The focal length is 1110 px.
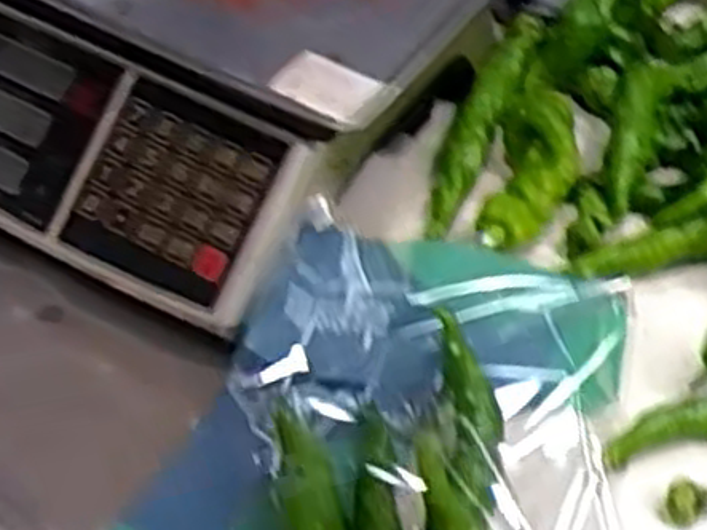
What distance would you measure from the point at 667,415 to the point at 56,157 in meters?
0.404

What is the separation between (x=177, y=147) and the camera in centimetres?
67.8

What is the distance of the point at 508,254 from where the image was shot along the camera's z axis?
68.1cm

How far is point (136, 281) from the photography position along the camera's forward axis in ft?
2.246

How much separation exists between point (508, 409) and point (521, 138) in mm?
187

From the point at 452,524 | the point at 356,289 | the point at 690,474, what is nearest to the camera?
the point at 452,524

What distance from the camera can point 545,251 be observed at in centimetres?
71.4

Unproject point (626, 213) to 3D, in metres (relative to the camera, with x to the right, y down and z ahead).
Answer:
(0.175, -0.033, 0.700)

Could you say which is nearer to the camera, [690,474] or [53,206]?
[690,474]

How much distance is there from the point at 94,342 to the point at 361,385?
0.176m

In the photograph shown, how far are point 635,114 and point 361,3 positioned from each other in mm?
198

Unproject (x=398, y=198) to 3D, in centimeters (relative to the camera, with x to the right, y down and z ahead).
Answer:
(3.3, -4.8, 80.2)

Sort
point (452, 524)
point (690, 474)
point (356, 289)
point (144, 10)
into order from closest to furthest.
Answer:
point (452, 524), point (690, 474), point (356, 289), point (144, 10)

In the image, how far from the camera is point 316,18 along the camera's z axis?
2.338 ft

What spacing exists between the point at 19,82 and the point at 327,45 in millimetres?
204

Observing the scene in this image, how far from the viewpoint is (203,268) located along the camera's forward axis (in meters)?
0.666

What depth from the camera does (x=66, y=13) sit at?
0.726m

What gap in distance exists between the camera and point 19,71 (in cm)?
73.8

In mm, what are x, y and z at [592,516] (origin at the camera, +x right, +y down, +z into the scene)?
(130, 137, 596)

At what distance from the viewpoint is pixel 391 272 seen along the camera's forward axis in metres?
0.674

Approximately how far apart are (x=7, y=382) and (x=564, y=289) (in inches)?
13.31
